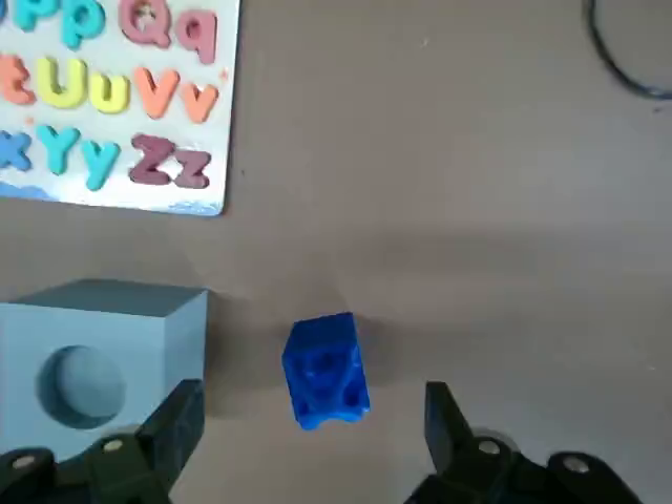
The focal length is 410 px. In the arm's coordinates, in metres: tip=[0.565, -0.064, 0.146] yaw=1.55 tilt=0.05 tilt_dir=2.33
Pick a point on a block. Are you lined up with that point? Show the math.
Block: at (97, 351)
Spot straight below the gripper: (322, 308)
Offset right in the picture ~ -0.130 m
Offset up in the picture ~ -0.011 m
Picture right, in the arm's axes = (cos(yaw), sin(yaw)) = (cos(1.55), sin(1.55)) = (0.021, 1.000)
Picture up, in the arm's axes = (-sin(yaw), cos(yaw)) = (-1.000, 0.021)
Move = offset right * picture right + offset up * picture up = -0.130 * (0.021, 1.000) + (-0.011) * (-1.000, 0.021) = (0.008, -0.130) m
Goal = tip + move = (0.565, -0.064) + (0.008, -0.130) = (0.573, -0.194) m
Distance to move = sqrt(0.008**2 + (-0.130)**2) = 0.130 m
Lined up (within 0.02 m)? 0.130 >= 0.02, so no
